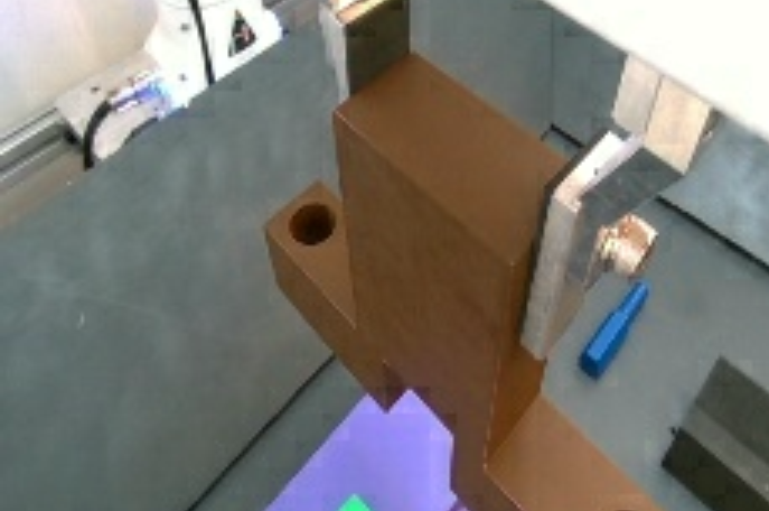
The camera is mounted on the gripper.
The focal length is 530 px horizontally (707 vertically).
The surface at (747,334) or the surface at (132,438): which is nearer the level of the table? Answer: surface at (747,334)
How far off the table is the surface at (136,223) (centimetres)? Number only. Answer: 13.4
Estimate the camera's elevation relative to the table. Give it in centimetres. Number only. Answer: 40.8
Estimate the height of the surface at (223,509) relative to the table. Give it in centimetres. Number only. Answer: 0.0
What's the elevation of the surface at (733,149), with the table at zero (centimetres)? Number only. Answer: 5.3
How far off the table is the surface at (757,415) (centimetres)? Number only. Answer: 2.4
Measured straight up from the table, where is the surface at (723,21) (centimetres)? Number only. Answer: 37.6
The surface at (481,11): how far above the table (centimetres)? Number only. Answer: 10.4
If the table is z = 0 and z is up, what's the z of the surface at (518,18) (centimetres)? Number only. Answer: 8.3
